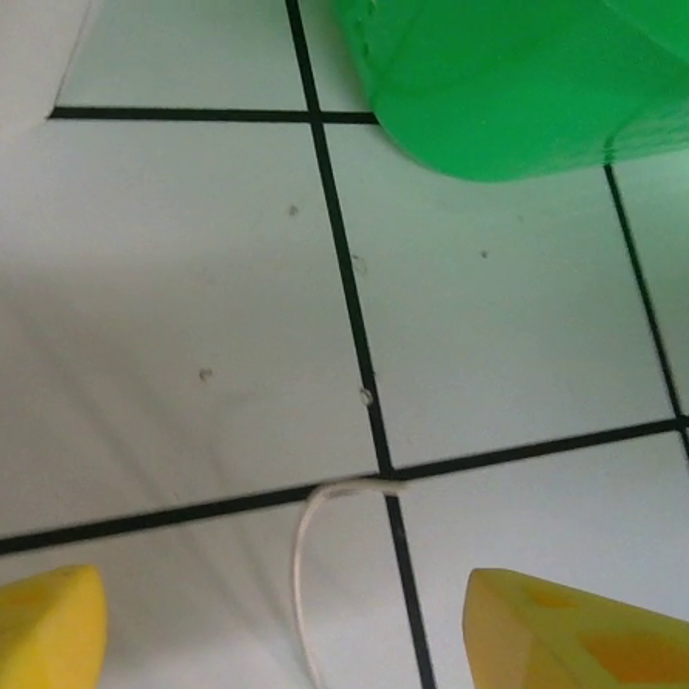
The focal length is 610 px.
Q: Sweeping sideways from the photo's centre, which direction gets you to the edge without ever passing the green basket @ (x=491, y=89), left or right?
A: left
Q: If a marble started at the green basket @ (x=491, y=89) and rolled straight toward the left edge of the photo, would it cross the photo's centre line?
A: yes
